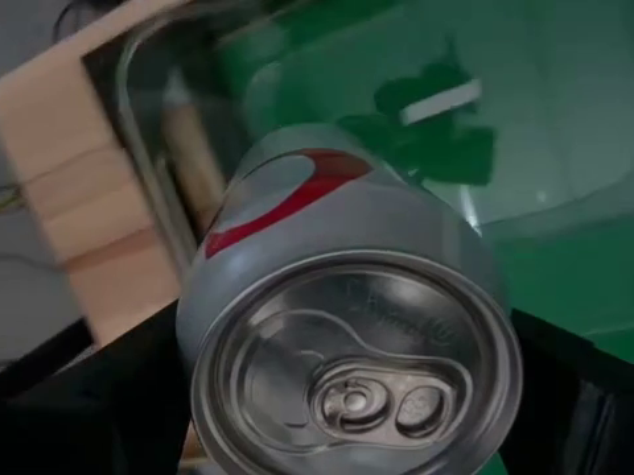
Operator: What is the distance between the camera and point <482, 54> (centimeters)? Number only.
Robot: 23.2
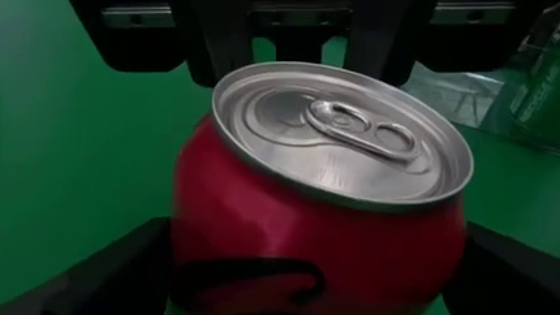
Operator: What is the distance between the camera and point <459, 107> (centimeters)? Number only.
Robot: 41.7
